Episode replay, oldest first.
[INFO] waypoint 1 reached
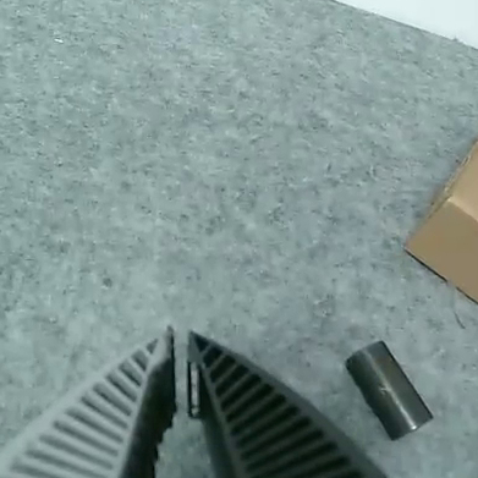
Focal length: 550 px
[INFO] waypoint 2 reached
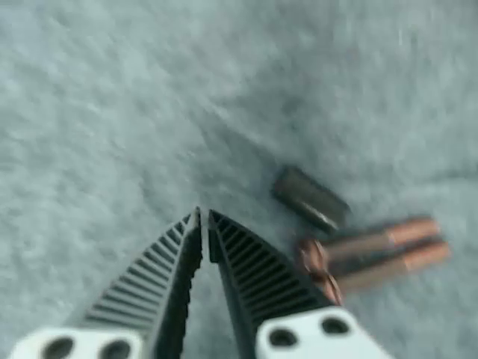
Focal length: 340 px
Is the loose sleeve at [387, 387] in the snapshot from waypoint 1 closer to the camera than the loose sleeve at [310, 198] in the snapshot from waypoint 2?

Nope.

